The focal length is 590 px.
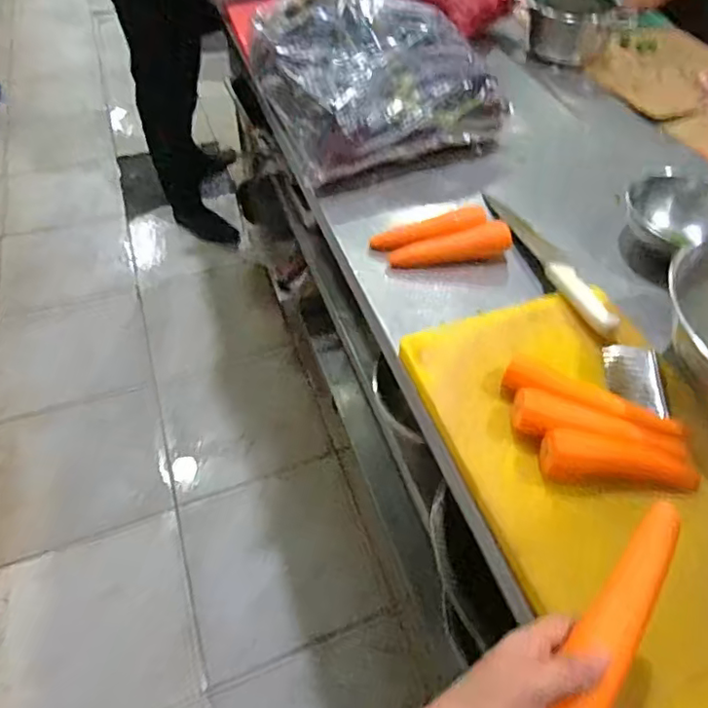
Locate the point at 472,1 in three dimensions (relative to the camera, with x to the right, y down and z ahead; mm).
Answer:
(284, -848, 1322)

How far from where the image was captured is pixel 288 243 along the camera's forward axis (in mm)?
1706

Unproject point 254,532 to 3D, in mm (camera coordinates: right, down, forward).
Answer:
(-237, 430, 1526)

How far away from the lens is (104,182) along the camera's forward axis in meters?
2.23

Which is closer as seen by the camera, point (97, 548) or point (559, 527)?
point (559, 527)

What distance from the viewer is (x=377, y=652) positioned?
1.32 meters

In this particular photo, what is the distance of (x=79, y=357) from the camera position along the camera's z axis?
1712mm

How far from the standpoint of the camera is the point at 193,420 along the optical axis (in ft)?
5.49

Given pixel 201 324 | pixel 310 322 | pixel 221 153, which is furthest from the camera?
pixel 221 153

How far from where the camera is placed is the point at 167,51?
1.98 meters

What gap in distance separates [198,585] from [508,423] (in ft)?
3.54

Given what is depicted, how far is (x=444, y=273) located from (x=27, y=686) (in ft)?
3.97

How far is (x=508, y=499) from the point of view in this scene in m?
0.59

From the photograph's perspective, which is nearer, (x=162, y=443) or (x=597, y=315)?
(x=597, y=315)

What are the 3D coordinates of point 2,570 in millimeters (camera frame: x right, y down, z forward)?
(-801, 488, 1495)

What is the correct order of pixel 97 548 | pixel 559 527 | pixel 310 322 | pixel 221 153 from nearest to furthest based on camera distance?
pixel 559 527 < pixel 97 548 < pixel 310 322 < pixel 221 153

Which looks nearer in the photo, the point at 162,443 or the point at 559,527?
the point at 559,527

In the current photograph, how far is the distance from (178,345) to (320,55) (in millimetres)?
1247

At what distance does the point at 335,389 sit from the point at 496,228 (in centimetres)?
80.4

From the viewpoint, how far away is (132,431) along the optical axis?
5.417 ft

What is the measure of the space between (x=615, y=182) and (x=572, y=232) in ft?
0.57

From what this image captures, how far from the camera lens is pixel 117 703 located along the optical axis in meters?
1.33

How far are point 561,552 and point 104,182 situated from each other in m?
2.18
